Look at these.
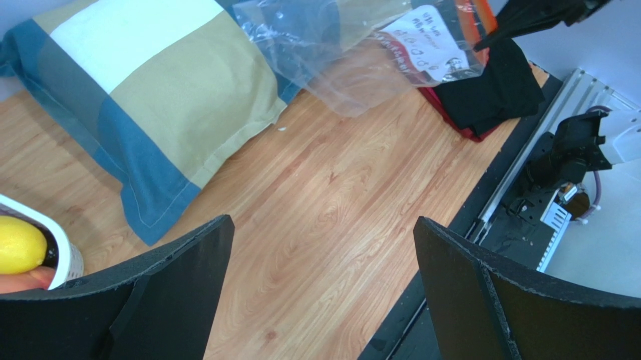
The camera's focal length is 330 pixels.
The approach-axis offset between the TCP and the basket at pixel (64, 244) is 10.8 centimeters.
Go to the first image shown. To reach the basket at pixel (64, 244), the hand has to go left.
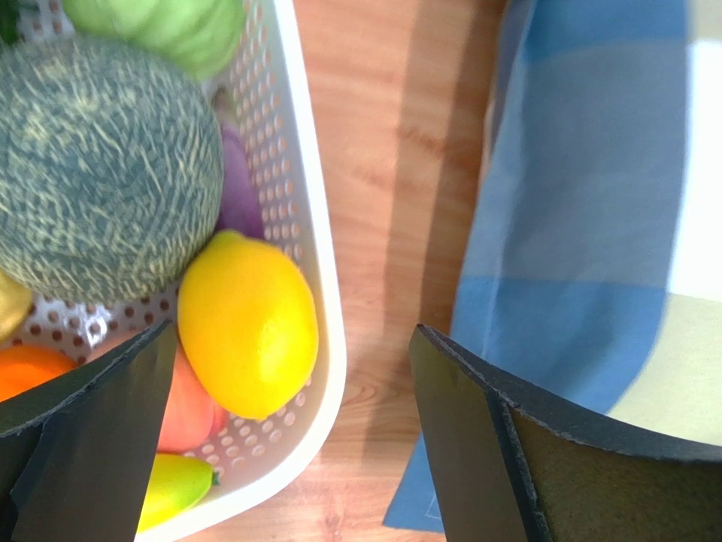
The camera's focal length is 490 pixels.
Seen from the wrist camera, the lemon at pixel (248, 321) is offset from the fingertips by 2.0 centimeters left.
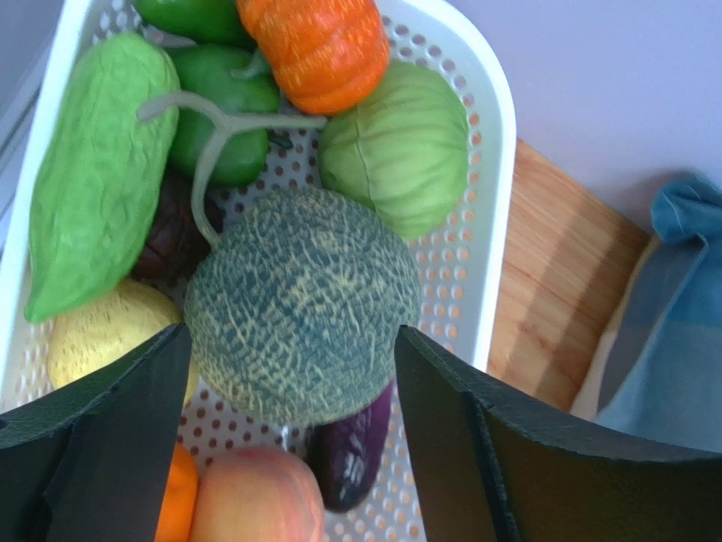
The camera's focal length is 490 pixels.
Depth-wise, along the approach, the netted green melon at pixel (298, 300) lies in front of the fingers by 4.0 centimeters.
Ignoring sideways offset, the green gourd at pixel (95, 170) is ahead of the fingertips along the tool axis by 7.4 centimeters.
